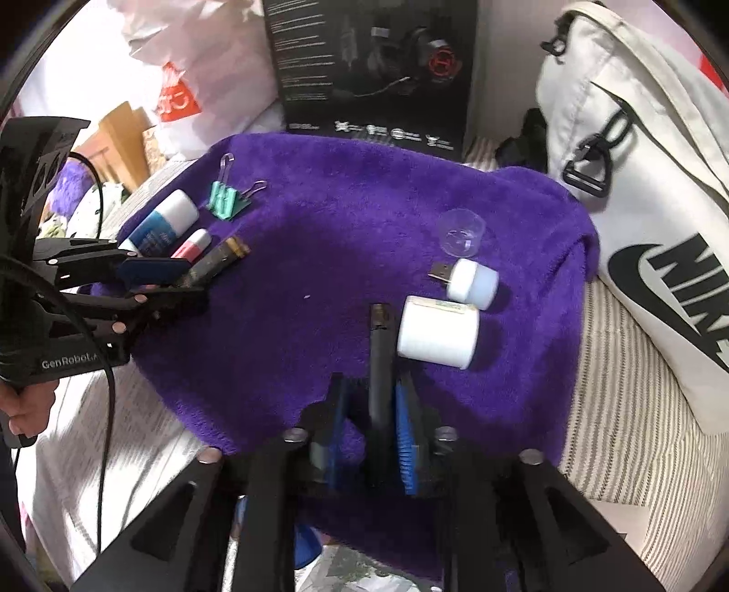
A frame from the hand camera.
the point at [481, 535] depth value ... 41 millimetres
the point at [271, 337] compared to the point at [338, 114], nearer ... The point at [271, 337]
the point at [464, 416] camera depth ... 116 millimetres
